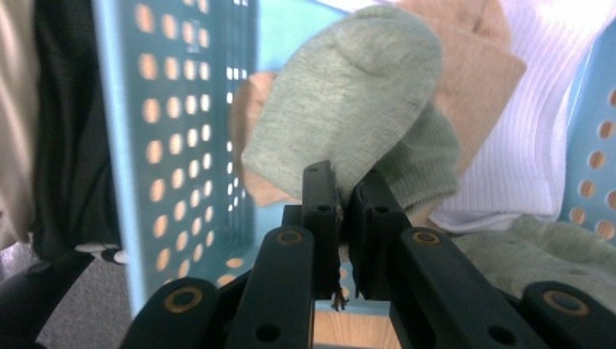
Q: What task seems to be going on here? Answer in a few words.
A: Handling socks in a laundry basket
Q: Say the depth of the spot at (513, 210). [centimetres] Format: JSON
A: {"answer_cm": 15.3}
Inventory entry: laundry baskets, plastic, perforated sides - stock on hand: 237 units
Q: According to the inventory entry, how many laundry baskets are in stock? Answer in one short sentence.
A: There are 237 units in stock.
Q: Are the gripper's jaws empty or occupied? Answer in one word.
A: Occupied
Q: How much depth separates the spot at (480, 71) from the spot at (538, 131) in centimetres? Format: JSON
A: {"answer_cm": 2.8}
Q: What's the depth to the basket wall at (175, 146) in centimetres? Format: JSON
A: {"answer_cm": 13.0}
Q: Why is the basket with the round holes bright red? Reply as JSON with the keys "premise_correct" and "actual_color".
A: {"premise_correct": false, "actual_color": "light blue"}
